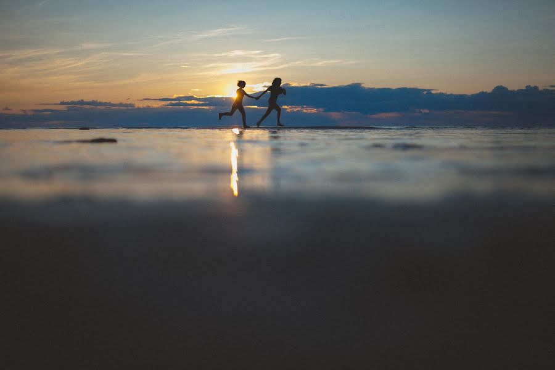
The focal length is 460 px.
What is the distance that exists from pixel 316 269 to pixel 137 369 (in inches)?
43.8

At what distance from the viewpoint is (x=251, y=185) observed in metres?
5.57

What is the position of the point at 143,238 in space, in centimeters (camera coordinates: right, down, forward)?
(-89, 36, 304)

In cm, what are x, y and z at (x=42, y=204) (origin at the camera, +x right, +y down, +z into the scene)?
(-219, 18, 428)

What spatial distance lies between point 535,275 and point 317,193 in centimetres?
275

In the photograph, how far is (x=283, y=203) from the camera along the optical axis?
14.2 feet

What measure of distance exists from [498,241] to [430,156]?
23.7 feet

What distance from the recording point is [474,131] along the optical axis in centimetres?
2911

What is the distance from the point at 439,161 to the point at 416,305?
7294 millimetres

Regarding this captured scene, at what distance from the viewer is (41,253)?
8.83 ft

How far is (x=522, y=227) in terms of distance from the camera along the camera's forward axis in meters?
3.36

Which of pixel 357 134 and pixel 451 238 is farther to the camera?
pixel 357 134

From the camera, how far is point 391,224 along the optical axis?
3459 mm

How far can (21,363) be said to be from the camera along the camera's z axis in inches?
62.0

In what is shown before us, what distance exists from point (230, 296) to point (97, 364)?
25.7 inches

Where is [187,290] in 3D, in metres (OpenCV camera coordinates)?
(-0.42, 0.49, 2.14)

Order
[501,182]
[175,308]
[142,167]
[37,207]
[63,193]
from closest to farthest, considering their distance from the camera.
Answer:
[175,308] < [37,207] < [63,193] < [501,182] < [142,167]

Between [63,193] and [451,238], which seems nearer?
[451,238]

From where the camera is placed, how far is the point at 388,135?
836 inches

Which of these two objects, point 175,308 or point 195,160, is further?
point 195,160

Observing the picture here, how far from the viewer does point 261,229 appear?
3.32 meters

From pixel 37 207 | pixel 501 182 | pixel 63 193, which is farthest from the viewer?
pixel 501 182

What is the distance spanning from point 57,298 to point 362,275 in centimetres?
145
